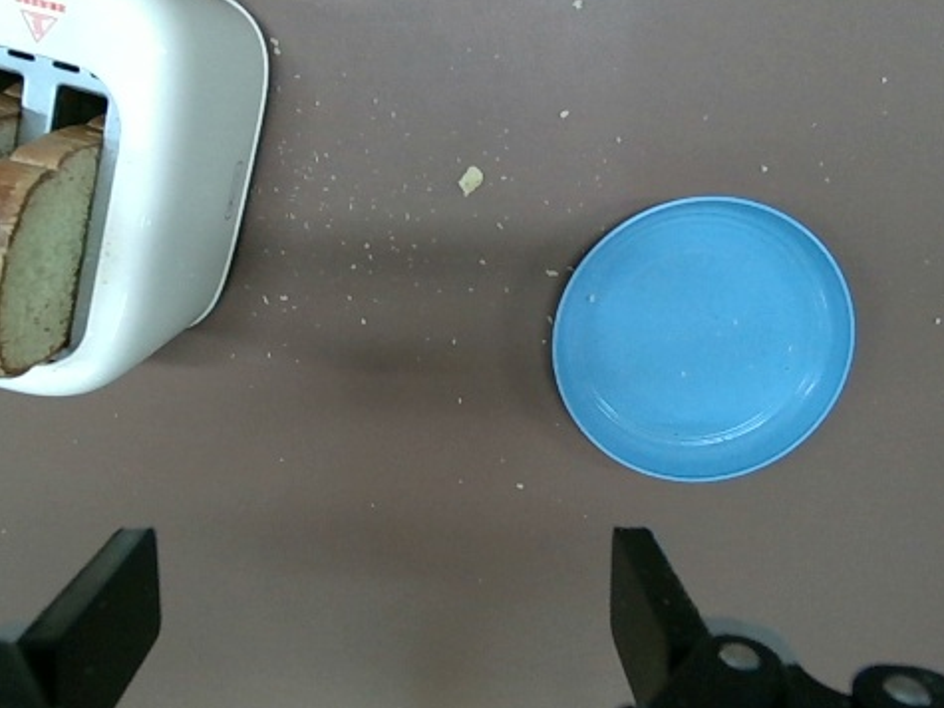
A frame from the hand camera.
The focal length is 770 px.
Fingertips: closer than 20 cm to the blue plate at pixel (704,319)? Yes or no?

no

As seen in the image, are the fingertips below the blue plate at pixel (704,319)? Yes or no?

yes

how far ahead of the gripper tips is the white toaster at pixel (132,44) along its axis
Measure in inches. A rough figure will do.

about 8 in

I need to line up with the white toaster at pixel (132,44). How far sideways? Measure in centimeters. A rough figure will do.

13 cm to the left

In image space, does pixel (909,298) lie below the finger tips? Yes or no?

no

